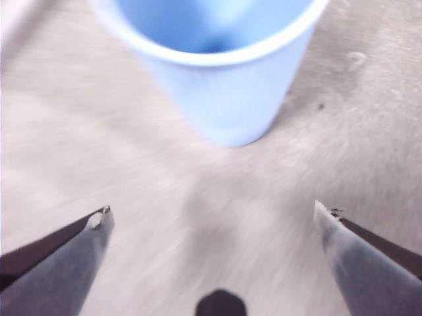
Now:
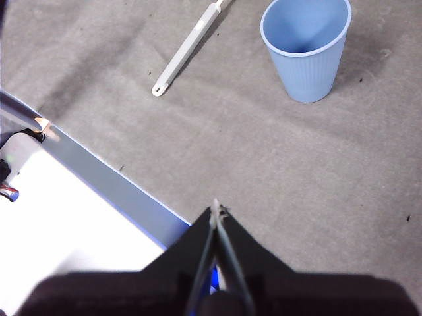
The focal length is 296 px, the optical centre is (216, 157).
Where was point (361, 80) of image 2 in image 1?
[321, 107]
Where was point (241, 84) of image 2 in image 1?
[112, 107]
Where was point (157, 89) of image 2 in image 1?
out of view
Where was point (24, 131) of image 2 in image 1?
out of view
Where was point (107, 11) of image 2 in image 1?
out of view
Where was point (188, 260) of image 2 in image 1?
on the gripper
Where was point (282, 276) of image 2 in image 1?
on the gripper
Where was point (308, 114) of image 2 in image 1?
[235, 169]
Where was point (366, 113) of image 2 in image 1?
[336, 170]
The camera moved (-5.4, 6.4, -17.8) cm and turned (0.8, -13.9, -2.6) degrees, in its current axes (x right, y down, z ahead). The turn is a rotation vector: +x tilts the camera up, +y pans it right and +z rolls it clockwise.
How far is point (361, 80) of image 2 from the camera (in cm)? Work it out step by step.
Same point in image 1: (321, 107)
Lens distortion: small
Corrected for the turn = (321, 107) rotated by (-0.8, 13.9, 2.6) degrees = (414, 112)
Disparity in x = 414 - 361 = 53 px
Pixels from centre = 414 - 216 = 198 px
Depth = (focal length · move right - pixels from centre · move ahead) / disparity = (296 · (-5.4) - 198 · (-17.8)) / 53 = (-1598.4 - (-3524.4)) / 53 = 1926 / 53 = 36.3 cm
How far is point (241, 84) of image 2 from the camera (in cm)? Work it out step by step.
Same point in image 1: (112, 107)
Lens distortion: small
Corrected for the turn = (112, 107) rotated by (-0.8, 13.9, 2.6) degrees = (190, 111)
Disparity in x = 190 - 241 = -51 px
Pixels from centre = 190 - 216 = -26 px
Depth = (focal length · move right - pixels from centre · move ahead) / disparity = (296 · (-5.4) - (-26) · (-17.8)) / (-51) = (-1598.4 - 462.8) / (-51) = -2061.2 / (-51) = 40.4 cm
